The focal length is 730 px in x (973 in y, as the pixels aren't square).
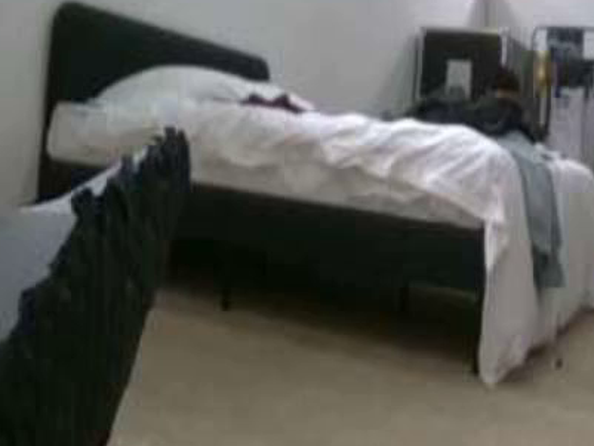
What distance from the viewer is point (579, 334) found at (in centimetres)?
272.2

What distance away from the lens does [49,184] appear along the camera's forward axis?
3.106 meters

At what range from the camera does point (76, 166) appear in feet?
9.943

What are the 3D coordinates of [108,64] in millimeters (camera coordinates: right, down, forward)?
(-787, -522, 3269)

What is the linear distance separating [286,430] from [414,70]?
4.583 metres

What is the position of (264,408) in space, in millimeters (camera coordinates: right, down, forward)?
(-63, 316, 1720)

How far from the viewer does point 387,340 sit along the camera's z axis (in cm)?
242.4

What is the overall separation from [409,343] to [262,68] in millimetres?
2096

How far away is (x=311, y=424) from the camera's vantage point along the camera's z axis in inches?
64.46

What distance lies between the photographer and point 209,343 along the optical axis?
7.205ft

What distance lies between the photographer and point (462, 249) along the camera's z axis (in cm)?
214.6

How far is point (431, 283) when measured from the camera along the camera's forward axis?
7.323 ft

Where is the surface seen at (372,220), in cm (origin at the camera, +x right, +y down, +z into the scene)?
(25.2, -1.0, 231.5)

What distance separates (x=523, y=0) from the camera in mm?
6447

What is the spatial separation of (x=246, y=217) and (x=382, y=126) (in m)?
0.547

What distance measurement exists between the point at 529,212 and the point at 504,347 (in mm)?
360
